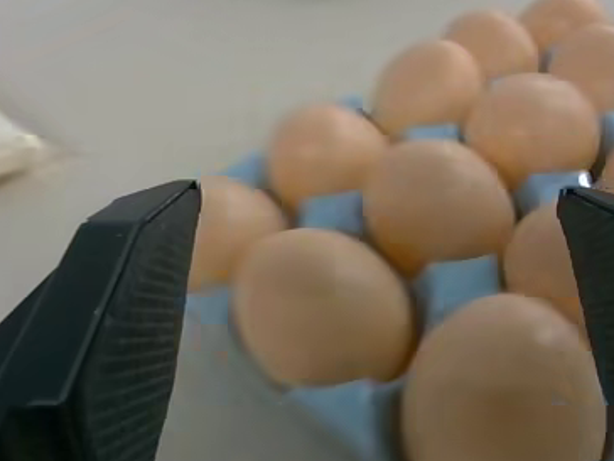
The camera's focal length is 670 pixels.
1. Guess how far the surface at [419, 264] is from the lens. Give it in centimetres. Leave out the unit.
17.5
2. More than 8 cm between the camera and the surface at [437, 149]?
Yes.
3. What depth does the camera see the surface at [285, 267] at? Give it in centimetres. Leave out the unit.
15.9
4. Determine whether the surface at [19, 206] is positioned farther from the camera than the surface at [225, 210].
Yes.
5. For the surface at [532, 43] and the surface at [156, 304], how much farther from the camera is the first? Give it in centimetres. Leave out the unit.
16.9
